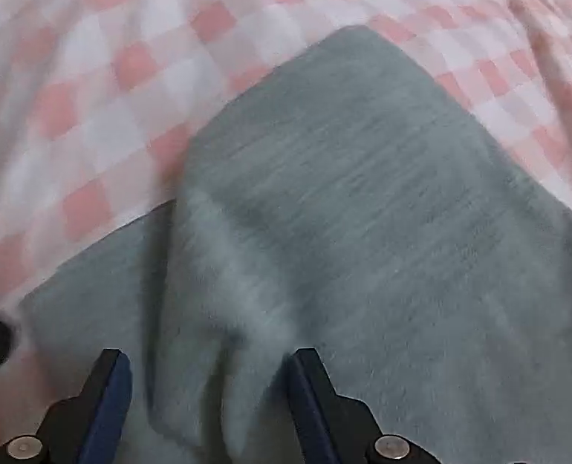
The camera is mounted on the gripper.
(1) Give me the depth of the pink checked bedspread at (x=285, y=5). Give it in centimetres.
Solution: About 16.0 cm from the camera.
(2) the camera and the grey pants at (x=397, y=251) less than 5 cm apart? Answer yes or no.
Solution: no
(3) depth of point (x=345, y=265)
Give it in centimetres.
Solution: Point (x=345, y=265) sits about 12.0 cm away.
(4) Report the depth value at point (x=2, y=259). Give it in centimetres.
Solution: It's 12.5 cm away.
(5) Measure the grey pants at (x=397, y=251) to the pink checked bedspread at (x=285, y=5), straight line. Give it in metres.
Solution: Roughly 0.103 m in a straight line.
